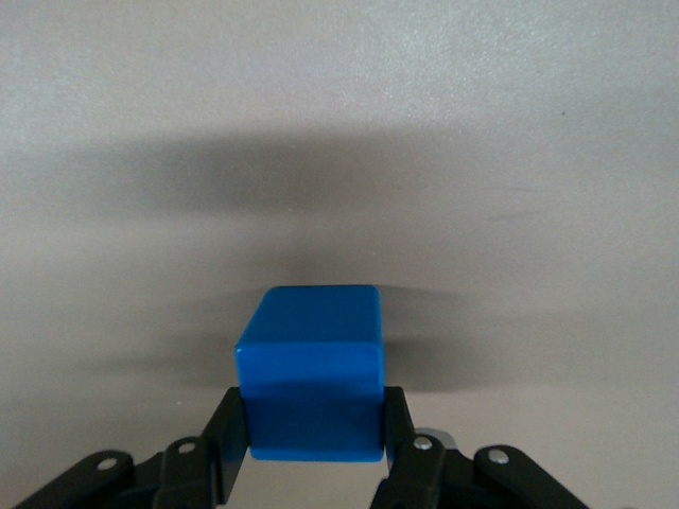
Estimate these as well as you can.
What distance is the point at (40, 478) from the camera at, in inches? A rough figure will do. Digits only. 9
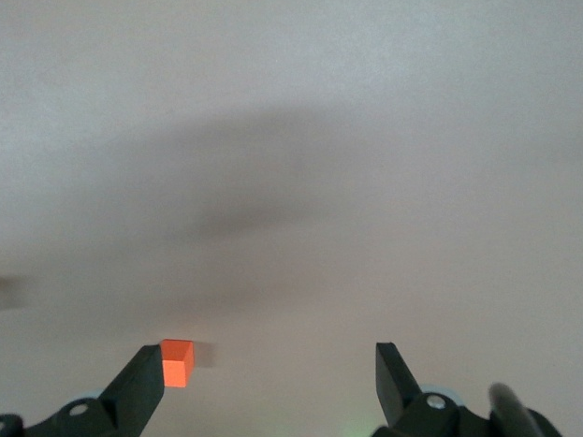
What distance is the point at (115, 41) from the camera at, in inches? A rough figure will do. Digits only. 17
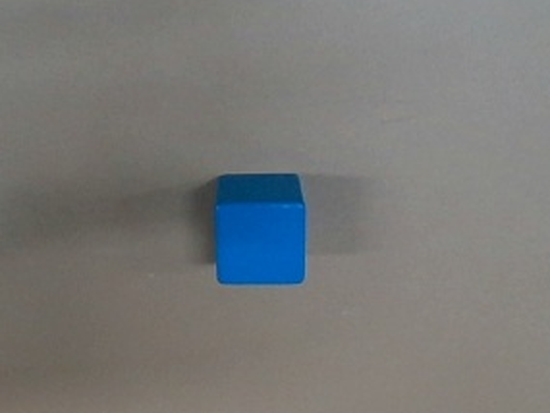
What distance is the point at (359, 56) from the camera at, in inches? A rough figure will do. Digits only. 17
